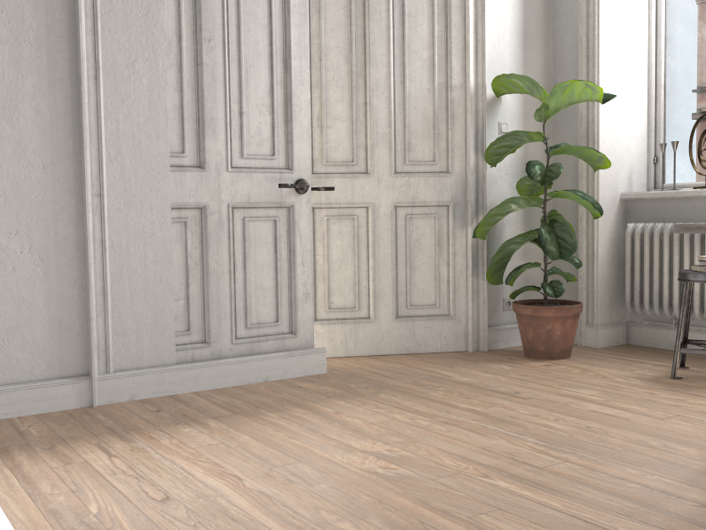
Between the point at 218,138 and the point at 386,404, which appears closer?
the point at 386,404

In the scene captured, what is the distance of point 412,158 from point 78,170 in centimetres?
201

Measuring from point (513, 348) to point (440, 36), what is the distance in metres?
1.92

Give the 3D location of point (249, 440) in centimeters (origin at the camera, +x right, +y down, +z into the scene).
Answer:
(-38, 65, 290)

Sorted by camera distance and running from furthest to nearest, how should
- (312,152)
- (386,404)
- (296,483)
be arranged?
(312,152) > (386,404) > (296,483)

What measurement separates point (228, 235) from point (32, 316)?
1.00 meters

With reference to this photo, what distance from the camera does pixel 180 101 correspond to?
372 centimetres

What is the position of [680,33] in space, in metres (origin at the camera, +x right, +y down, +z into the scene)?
(1.99, -1.41, 4.88)

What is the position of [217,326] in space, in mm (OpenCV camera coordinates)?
(-667, 302, 3851)

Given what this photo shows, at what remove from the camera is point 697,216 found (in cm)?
459

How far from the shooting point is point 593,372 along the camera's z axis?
411cm

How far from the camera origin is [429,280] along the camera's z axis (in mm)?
4727

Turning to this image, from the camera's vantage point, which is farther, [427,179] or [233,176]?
[427,179]

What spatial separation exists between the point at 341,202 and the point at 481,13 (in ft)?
4.55

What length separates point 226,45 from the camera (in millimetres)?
3814

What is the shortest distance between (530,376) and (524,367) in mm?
233

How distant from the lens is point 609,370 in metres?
4.15

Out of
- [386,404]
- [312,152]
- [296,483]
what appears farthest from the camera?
[312,152]

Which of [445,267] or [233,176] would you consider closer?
[233,176]

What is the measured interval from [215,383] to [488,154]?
2071 millimetres

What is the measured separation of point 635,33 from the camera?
195 inches

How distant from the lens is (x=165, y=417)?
3257 mm

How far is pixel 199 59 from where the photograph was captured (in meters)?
3.75
